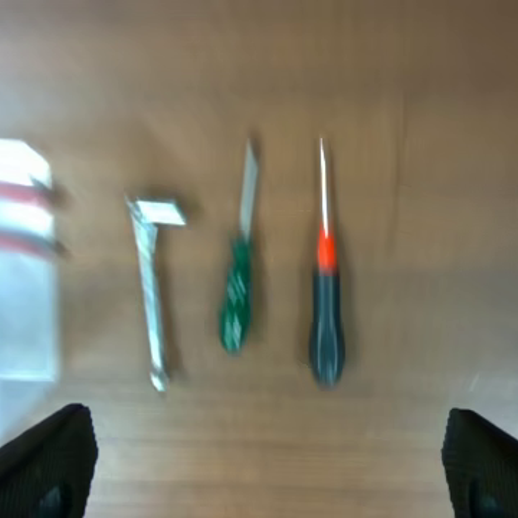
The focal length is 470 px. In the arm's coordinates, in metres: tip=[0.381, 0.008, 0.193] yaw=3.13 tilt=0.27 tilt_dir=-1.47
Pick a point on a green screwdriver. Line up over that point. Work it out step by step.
Green screwdriver: pixel (236, 304)
Where the gripper would land: (281, 259)
Gap right in the image ≈ -0.028 m
Gap up in the image ≈ -0.025 m
Image right, in the arm's axes = (cos(yaw), sin(yaw)) = (cos(3.13), sin(3.13)) = (-1.000, 0.012)
Image up, in the arm's axes = (-sin(yaw), cos(yaw)) = (-0.012, -1.000)
Move = gap right × image right + gap up × image up = -0.028 × (-1.000, 0.012) + (-0.025) × (-0.012, -1.000) = (0.028, 0.025) m
Target = tip + move = (0.381, 0.008) + (0.028, 0.025) = (0.409, 0.033) m
Distance to move = √(0.028² + 0.025²) = 0.038 m
Lined up to begin with (within 0.02 m)? 0.038 ≥ 0.02, so no
